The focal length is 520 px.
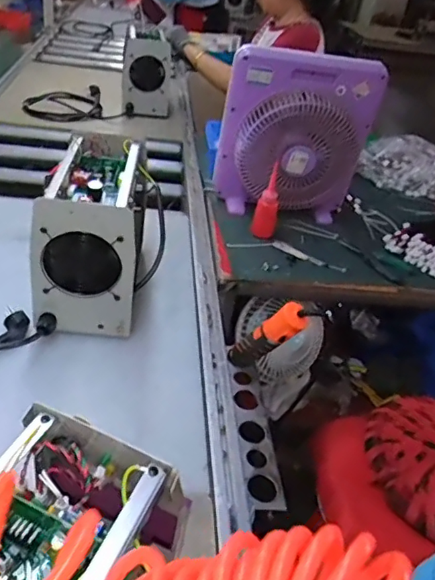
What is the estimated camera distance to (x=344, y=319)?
5.012ft

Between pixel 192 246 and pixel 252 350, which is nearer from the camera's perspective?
pixel 252 350

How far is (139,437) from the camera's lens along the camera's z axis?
28.59 inches

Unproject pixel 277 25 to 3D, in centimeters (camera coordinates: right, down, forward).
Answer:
(21.3, -93.7, 179.1)

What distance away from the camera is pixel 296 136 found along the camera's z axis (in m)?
1.090

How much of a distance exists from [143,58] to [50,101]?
1.133 feet

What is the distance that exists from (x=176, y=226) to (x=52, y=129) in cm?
76.3

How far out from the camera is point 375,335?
4.968 feet

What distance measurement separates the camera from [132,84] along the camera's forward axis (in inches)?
67.22

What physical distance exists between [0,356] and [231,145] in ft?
2.191

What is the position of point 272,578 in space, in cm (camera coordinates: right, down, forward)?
(2.7, 14.1, 26.1)

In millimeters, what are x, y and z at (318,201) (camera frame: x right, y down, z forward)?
(234, -205, 1194)

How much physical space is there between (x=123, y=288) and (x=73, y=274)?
7.7cm

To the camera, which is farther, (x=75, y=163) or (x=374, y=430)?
(x=374, y=430)

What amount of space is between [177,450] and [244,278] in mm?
397

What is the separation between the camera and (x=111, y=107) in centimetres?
193.9

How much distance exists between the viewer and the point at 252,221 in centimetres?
113.5

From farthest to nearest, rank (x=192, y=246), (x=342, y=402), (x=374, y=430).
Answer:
(x=342, y=402), (x=192, y=246), (x=374, y=430)

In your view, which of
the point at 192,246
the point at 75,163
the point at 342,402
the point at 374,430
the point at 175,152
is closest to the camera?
the point at 75,163

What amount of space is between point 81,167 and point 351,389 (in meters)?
0.861

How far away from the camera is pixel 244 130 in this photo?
1.106 metres

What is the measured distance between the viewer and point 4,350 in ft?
2.494

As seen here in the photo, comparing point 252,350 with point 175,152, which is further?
point 175,152
